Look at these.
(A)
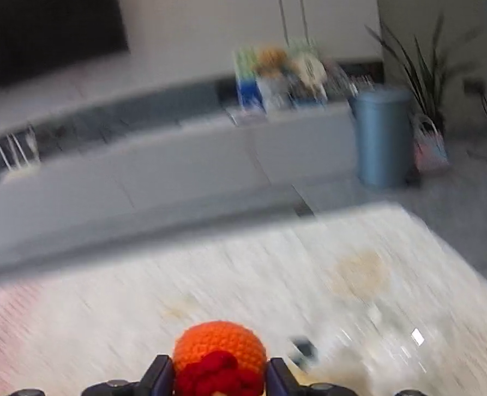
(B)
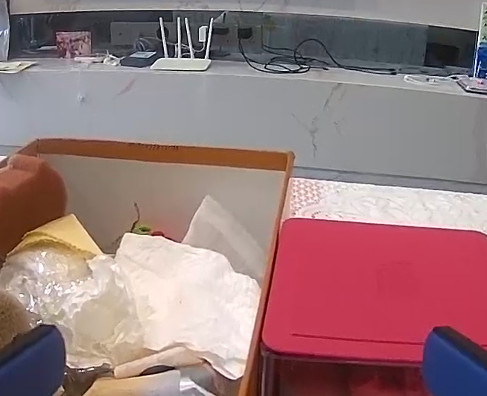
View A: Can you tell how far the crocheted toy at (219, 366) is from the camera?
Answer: The depth is 0.4 ft.
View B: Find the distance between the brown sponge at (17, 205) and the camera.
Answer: Its depth is about 1.1 ft.
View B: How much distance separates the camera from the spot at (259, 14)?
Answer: 6.3 ft.
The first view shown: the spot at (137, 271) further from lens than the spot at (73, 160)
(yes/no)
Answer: No.
